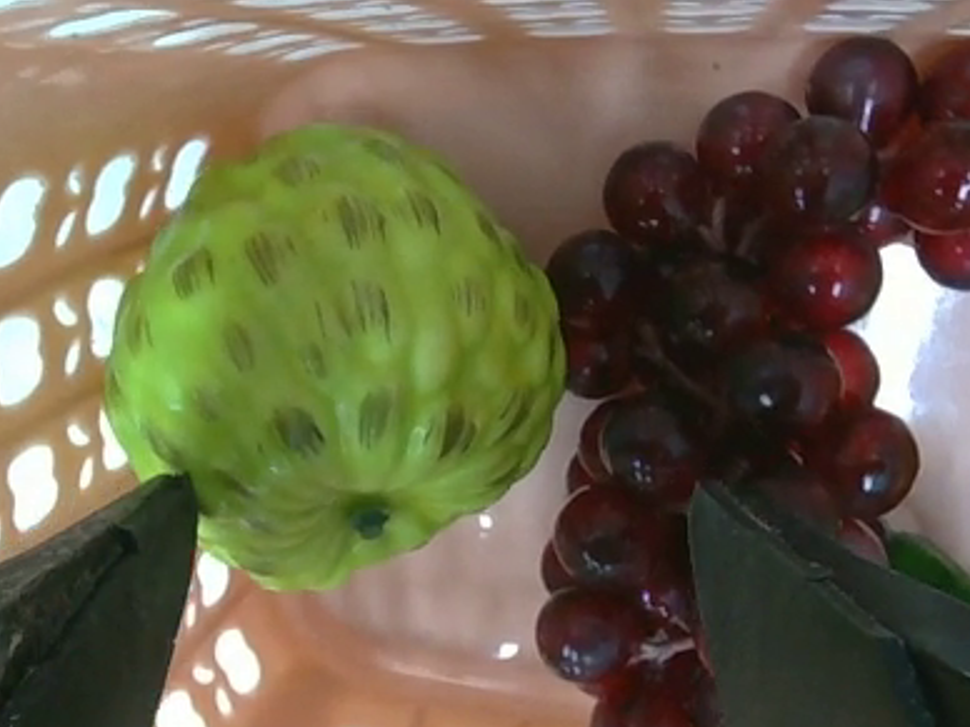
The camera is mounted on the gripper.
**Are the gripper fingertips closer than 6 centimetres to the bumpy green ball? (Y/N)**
Y

